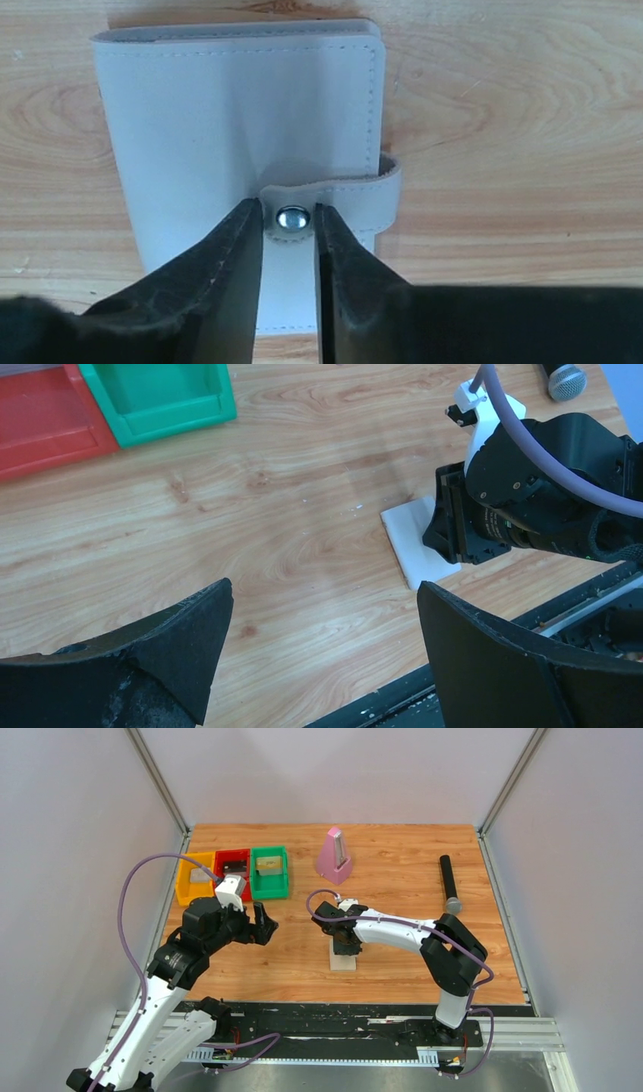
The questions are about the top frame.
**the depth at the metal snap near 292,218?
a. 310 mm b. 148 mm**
b

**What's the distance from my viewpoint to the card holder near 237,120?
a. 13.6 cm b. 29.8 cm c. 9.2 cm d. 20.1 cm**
a

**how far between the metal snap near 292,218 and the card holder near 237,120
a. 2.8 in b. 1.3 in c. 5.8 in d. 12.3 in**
b

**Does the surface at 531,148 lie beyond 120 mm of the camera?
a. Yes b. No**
a

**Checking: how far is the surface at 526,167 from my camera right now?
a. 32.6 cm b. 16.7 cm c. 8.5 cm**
b

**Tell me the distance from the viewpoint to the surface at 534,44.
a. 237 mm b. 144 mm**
b

